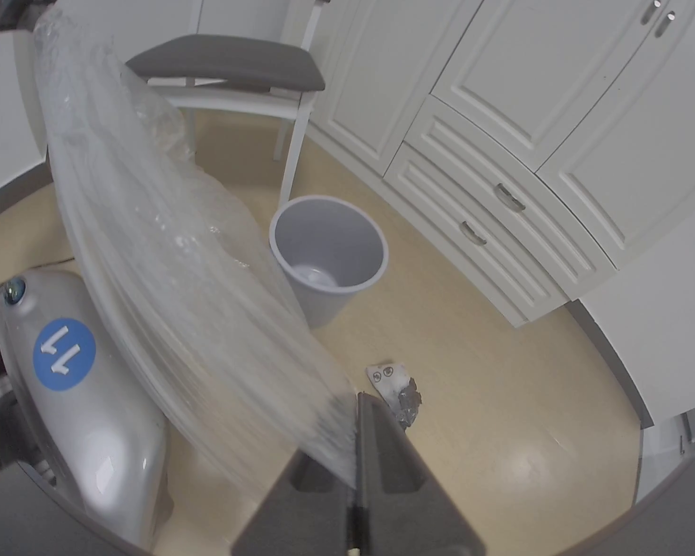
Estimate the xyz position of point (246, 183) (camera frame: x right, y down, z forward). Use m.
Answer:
(-0.351, -0.323, 0.780)

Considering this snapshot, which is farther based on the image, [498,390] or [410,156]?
[410,156]

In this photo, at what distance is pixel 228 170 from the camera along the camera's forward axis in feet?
2.578

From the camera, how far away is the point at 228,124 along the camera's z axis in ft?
3.062

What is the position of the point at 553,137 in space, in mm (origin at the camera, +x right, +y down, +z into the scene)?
(549, -372, 473)

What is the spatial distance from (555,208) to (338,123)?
85.9 centimetres

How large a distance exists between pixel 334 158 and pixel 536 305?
1.013m

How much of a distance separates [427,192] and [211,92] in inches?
28.49

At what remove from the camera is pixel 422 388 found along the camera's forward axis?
0.605 metres

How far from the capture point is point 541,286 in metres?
0.692

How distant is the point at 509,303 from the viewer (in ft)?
2.667

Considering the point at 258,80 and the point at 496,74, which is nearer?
the point at 258,80

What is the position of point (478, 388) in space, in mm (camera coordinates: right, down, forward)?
(401, 339, 660)

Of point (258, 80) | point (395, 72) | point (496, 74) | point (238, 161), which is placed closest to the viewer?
point (258, 80)

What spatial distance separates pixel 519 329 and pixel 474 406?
0.444 metres

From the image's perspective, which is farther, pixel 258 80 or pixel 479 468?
pixel 479 468

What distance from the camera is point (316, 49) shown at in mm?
766

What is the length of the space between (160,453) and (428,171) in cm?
95.7

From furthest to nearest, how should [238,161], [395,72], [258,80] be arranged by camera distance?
[238,161], [395,72], [258,80]

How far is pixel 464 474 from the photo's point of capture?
504 mm

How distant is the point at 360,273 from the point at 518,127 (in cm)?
60.1

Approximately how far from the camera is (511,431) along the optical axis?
0.612m

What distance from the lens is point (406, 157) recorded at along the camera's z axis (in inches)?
31.76
